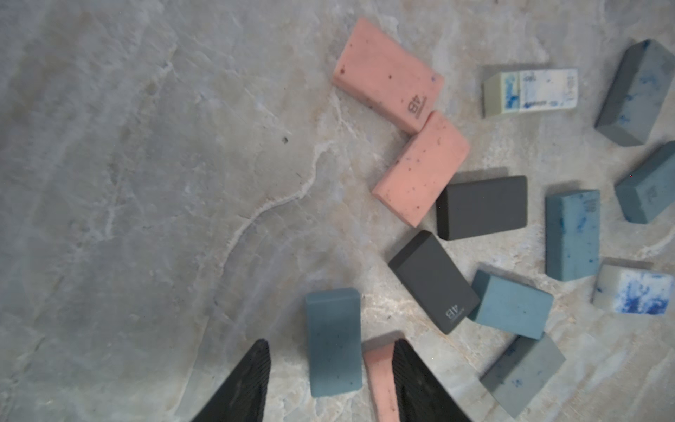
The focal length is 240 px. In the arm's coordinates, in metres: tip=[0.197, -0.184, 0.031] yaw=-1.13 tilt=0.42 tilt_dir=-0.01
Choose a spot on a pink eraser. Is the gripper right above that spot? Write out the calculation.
Pink eraser: at (378, 375)
Spot straight below the gripper: (328, 332)
Error right in the image ≈ 0.024 m
Error up in the image ≈ -0.022 m
Image right, in the arm's axes = (cos(yaw), sin(yaw)) = (cos(-1.13), sin(-1.13)) = (0.427, -0.904)
Image up, in the arm's axes = (-sin(yaw), cos(yaw)) = (0.904, 0.427)
Move = error right × image right + error up × image up = 0.024 × (0.427, -0.904) + (-0.022) × (0.904, 0.427) = (-0.010, -0.031) m
New position = tip + move = (0.197, -0.184) + (-0.010, -0.031) = (0.187, -0.215) m
Distance to move = √((-0.010)² + (-0.031)²) = 0.033 m
Lined up (within 0.02 m)? 0.033 ≥ 0.02, so no
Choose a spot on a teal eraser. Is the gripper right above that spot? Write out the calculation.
Teal eraser: at (334, 365)
Spot straight below the gripper: (328, 332)
Error right in the image ≈ 0.003 m
Error up in the image ≈ -0.015 m
Image right, in the arm's axes = (cos(yaw), sin(yaw)) = (cos(-1.13), sin(-1.13)) = (0.427, -0.904)
Image up, in the arm's axes = (-sin(yaw), cos(yaw)) = (0.904, 0.427)
Move = error right × image right + error up × image up = 0.003 × (0.427, -0.904) + (-0.015) × (0.904, 0.427) = (-0.012, -0.009) m
New position = tip + move = (0.197, -0.184) + (-0.012, -0.009) = (0.185, -0.193) m
Distance to move = √((-0.012)² + (-0.009)²) = 0.015 m
Lined up (within 0.02 m)? 0.015 < 0.02, so yes
